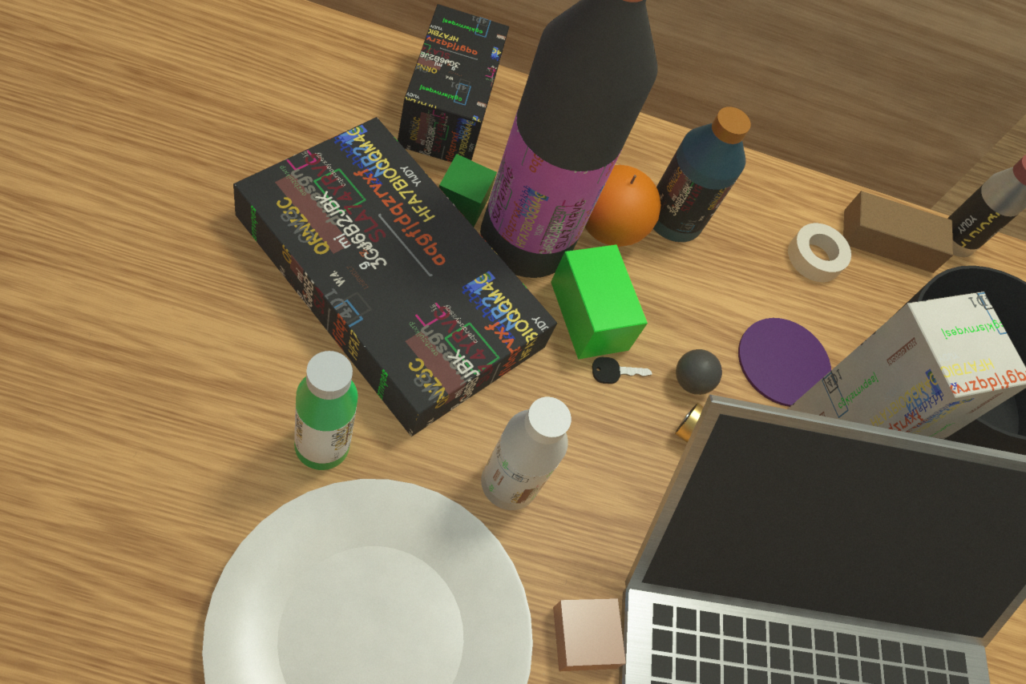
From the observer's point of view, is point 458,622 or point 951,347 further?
point 458,622

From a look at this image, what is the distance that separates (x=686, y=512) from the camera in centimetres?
67.6

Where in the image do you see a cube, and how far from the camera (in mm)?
(468, 187), 836 mm

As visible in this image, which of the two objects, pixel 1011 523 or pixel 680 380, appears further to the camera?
pixel 680 380

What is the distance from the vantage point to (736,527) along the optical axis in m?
0.684

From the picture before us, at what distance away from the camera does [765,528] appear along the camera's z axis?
68.5 centimetres

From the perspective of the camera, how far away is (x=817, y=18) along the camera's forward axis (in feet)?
3.616

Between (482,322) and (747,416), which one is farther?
(482,322)

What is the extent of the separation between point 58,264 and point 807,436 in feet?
1.951

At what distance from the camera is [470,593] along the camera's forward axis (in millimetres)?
698

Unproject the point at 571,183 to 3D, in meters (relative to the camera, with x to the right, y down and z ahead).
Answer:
(0.046, -0.124, 0.733)

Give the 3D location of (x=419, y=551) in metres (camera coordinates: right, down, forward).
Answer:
(-0.070, 0.158, 0.707)

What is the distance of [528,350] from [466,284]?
7.6 cm

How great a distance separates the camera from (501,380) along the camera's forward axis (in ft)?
2.616

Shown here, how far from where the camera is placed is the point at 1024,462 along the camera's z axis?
2.137 ft

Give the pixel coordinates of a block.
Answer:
(588, 634)

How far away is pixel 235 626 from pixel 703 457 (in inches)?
13.51

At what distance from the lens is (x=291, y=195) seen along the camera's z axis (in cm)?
78.5

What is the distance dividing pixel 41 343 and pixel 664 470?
507mm
